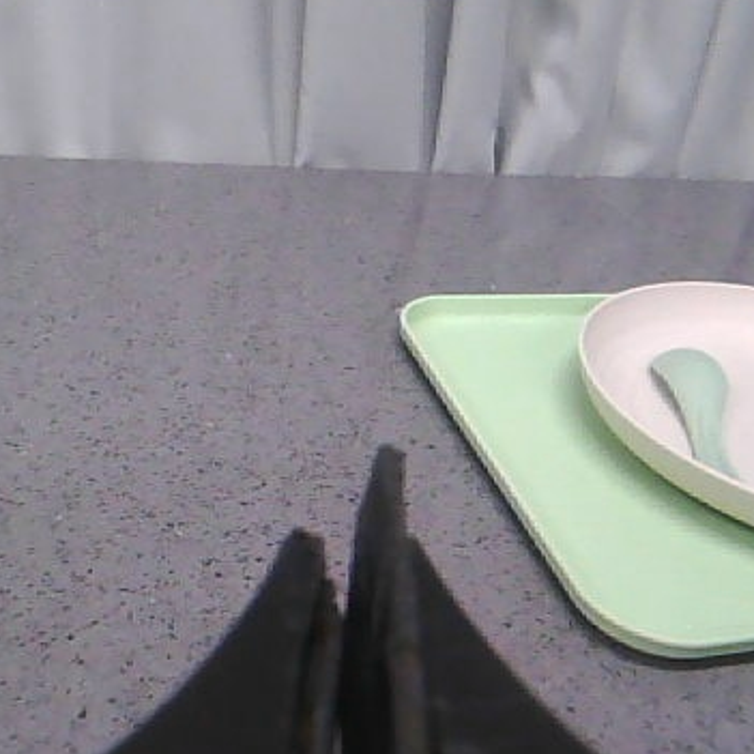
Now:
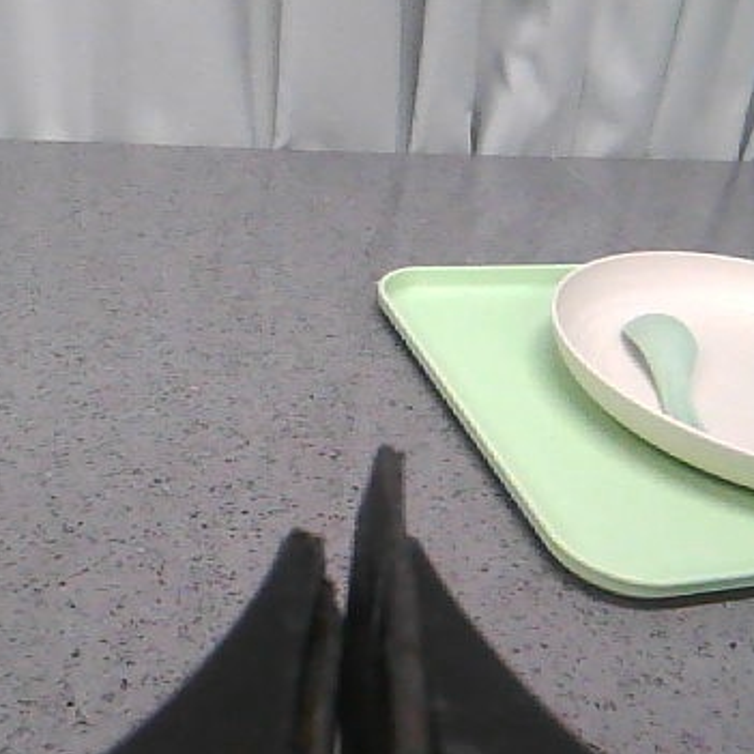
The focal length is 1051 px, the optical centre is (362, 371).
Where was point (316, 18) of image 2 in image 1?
[339, 35]
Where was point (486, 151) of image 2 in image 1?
[510, 170]
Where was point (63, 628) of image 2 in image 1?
[70, 686]
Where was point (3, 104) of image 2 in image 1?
[21, 121]
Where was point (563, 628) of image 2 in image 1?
[589, 690]
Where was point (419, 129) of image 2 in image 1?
[442, 147]
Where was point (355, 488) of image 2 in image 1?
hidden
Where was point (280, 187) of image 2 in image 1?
[300, 208]
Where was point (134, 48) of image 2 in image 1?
[154, 65]
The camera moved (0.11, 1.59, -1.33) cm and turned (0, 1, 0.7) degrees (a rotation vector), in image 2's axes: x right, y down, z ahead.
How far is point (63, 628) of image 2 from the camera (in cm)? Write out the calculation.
In image 1: (70, 686)
Lens distortion: small
With the camera's turn undone = (70, 686) rotated by (0, -1, -0.7) degrees = (54, 691)
Parallax in y = 691 - 628 = 63 px
Pixels from centre = 691 - 371 = 320 px
Depth = (focal length * move down - pixels from centre * move ahead) / parallax = (1051 * 1.59 - 320 * (-1.33)) / 63 = (1671.09 - (-425.6)) / 63 = 2096.69 / 63 = 33.3 cm
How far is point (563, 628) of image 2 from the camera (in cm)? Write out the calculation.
In image 1: (589, 690)
Lens distortion: small
With the camera's turn undone = (589, 690) rotated by (0, -1, -0.7) degrees = (574, 686)
Parallax in y = 686 - 628 = 58 px
Pixels from centre = 686 - 371 = 315 px
Depth = (focal length * move down - pixels from centre * move ahead) / parallax = (1051 * 1.59 - 315 * (-1.33)) / 58 = (1671.09 - (-418.95)) / 58 = 2090.04 / 58 = 36.0 cm
